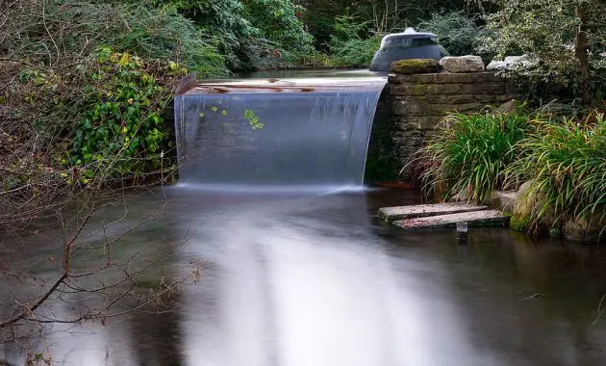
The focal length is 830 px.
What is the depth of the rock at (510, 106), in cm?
924.2
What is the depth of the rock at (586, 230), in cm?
686.7
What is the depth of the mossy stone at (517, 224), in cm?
739.5
